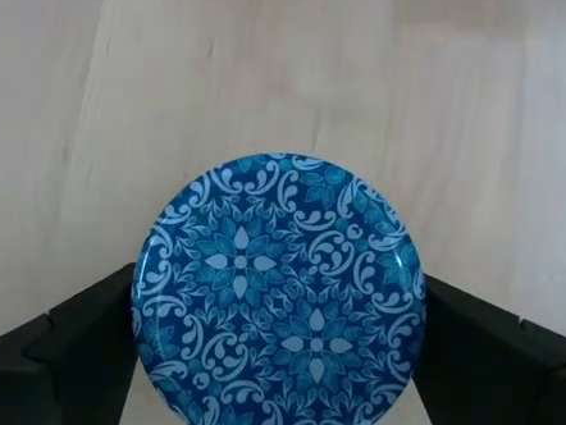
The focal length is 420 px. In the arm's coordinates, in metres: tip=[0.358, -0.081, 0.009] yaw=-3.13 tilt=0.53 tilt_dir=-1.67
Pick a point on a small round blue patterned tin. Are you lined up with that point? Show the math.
Small round blue patterned tin: pixel (279, 297)
Spot straight below the gripper: (267, 282)
Error right in the image: about -0.001 m
Error up in the image: about -0.003 m
Image right, in the arm's axes = (cos(yaw), sin(yaw)) = (cos(-3.13), sin(-3.13)) = (-1.000, -0.012)
Image up, in the arm's axes = (-sin(yaw), cos(yaw)) = (0.012, -1.000)
Move = error right * image right + error up * image up = -0.001 * (-1.000, -0.012) + (-0.003) * (0.012, -1.000) = (0.001, 0.003) m
New position = tip + move = (0.358, -0.081) + (0.001, 0.003) = (0.359, -0.078) m
Length of the move = sqrt(0.001^2 + 0.003^2) = 0.003 m
Lined up (within 0.02 m)? 0.003 < 0.02, so yes
